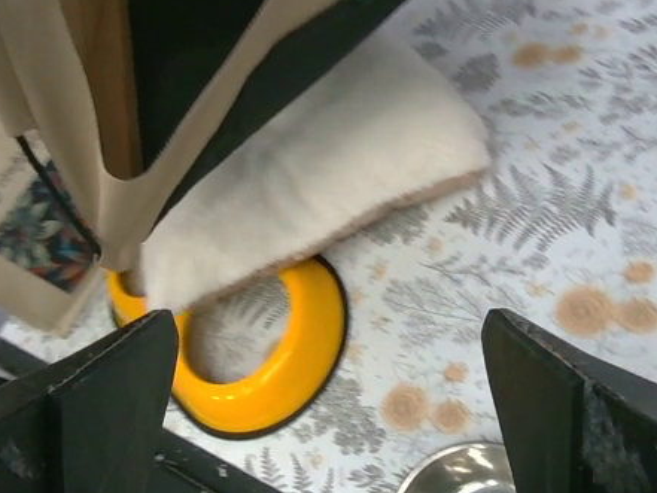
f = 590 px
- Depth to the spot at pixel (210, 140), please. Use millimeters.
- around 377 mm
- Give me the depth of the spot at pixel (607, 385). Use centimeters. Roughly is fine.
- around 9 cm
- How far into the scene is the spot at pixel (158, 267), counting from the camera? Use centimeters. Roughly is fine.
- around 54 cm
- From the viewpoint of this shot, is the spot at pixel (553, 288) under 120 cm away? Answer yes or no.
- yes
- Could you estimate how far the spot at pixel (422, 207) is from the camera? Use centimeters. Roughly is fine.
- around 61 cm
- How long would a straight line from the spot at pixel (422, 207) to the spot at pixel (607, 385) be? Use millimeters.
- around 523 mm
